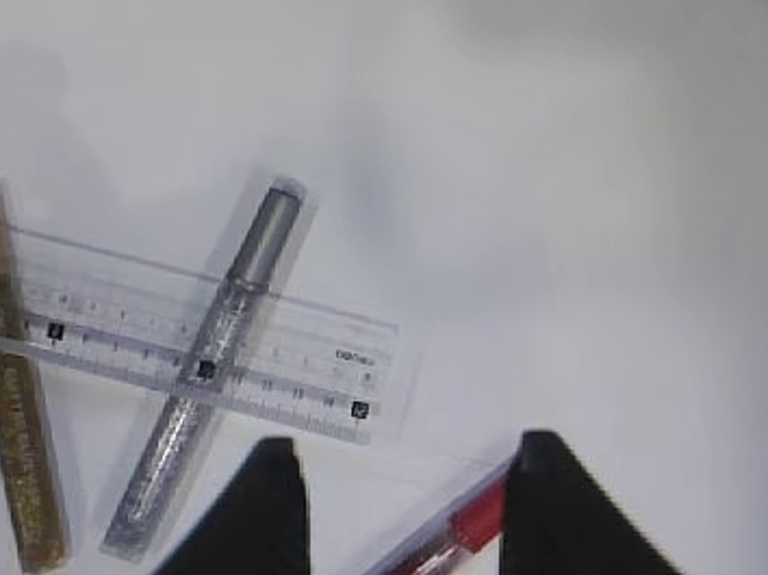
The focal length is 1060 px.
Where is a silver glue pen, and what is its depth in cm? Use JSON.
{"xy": [181, 424], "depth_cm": 34.2}
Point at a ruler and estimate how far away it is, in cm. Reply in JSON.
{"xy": [113, 315], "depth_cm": 34.6}
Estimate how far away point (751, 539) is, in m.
0.331
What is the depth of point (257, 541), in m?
0.091
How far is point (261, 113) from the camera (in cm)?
34.6
